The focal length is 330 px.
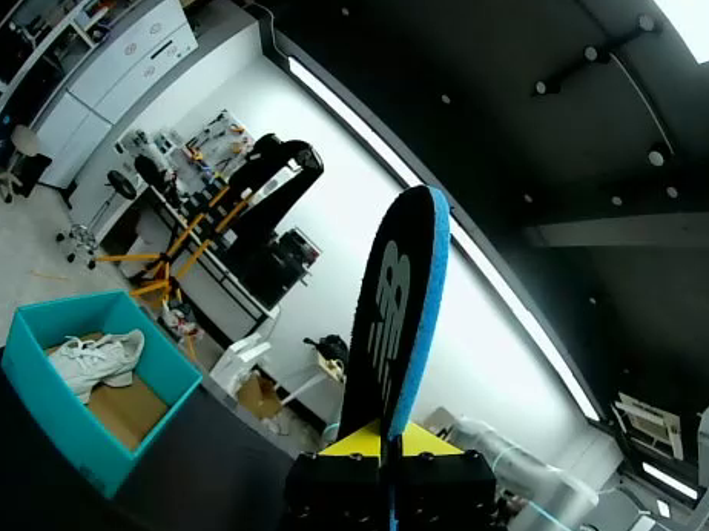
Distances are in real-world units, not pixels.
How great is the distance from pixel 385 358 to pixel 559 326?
380.6 cm

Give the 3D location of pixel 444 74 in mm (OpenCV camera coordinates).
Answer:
(775, -1829, 2602)

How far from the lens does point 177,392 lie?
658mm

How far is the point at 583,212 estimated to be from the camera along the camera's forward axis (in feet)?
6.884

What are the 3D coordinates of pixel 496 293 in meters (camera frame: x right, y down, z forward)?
(1.621, 0.309, 3.461)

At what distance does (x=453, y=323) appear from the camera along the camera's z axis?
3350 mm

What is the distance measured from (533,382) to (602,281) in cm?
161.1

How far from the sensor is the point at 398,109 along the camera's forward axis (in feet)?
9.547

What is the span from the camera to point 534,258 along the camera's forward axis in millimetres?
3055

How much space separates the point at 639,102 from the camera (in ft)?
3.887

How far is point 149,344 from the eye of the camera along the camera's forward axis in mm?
651

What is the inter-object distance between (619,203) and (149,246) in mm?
3842

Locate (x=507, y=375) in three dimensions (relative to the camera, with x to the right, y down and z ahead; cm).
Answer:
(182.3, 130.9, 343.3)

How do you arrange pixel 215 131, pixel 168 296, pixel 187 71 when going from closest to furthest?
pixel 168 296, pixel 187 71, pixel 215 131

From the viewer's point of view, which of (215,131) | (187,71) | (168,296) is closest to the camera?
(168,296)

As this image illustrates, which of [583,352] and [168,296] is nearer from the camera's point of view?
[168,296]

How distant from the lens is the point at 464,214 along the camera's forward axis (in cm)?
297.8

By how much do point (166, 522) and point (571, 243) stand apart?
10.110ft

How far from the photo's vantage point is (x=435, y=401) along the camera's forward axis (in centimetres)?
328.1

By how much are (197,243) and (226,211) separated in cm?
37.0

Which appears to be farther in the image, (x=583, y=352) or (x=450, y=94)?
(x=583, y=352)

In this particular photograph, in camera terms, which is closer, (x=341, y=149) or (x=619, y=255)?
(x=619, y=255)

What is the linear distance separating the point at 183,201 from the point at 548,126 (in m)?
3.214
